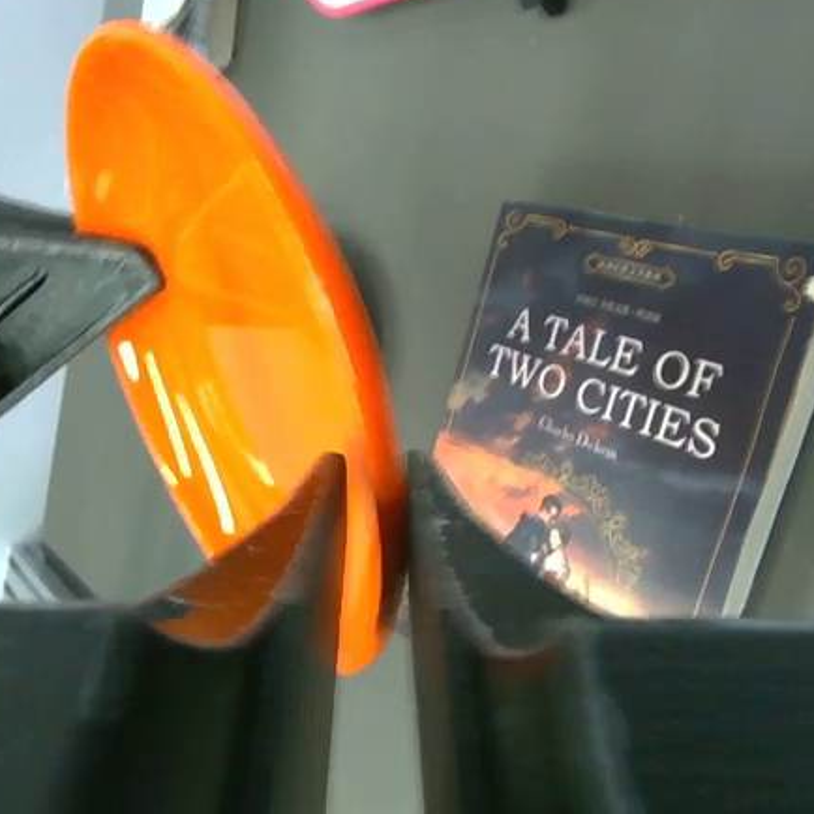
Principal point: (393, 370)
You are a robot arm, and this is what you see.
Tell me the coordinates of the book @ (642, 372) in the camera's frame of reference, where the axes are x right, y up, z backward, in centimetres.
(9.2, -0.1, -27.2)
